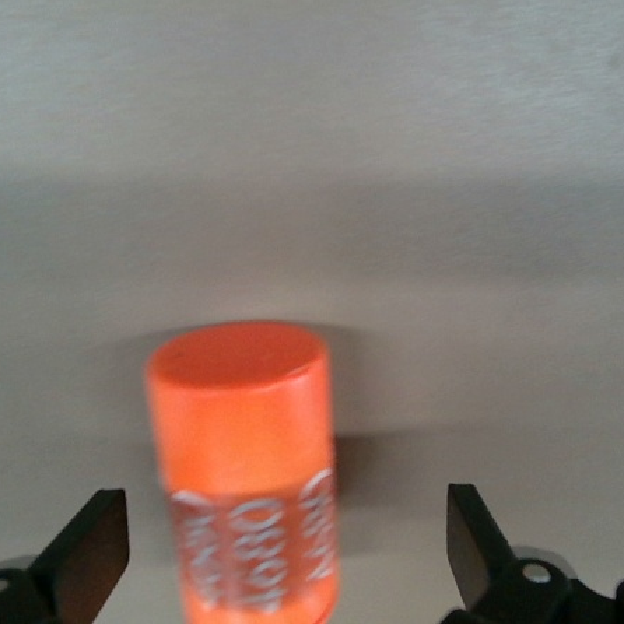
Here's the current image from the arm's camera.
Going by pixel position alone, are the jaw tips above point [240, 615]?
Yes.
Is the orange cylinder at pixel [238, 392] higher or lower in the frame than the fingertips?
The orange cylinder at pixel [238, 392] is higher in the frame.
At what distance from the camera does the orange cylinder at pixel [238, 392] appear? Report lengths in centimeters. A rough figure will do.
I'd estimate 13 centimetres.
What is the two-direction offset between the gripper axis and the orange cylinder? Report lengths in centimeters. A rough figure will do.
Correction is 1 centimetre left and 4 centimetres up.
